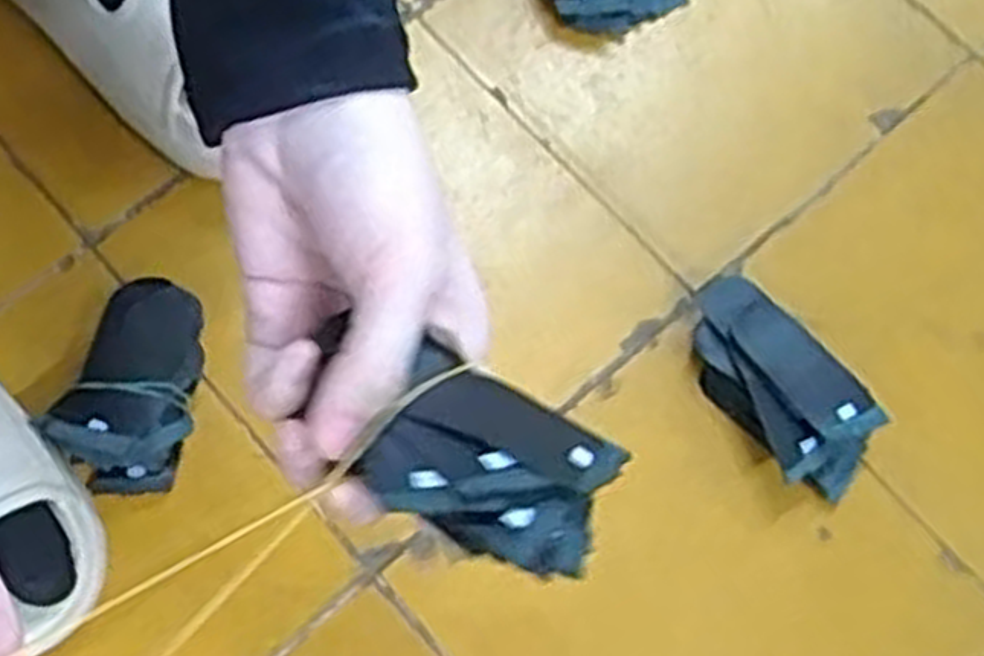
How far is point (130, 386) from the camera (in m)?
0.522
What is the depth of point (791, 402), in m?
0.536
